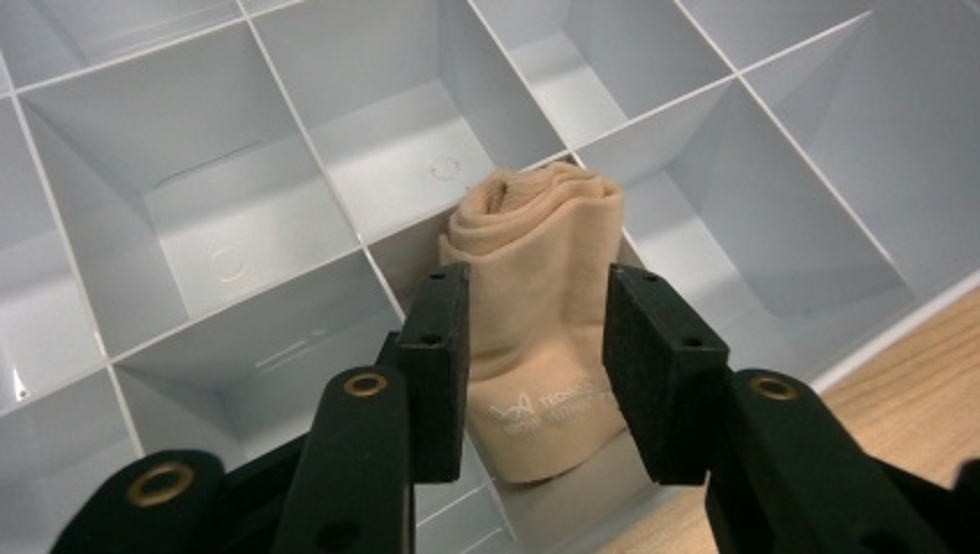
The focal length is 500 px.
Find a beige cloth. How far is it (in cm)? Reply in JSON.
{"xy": [535, 225], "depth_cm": 12.1}
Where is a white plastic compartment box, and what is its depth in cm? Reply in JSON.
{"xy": [250, 141], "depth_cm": 18.4}
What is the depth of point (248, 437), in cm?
15.7
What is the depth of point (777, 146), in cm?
14.9
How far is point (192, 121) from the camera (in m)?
0.163
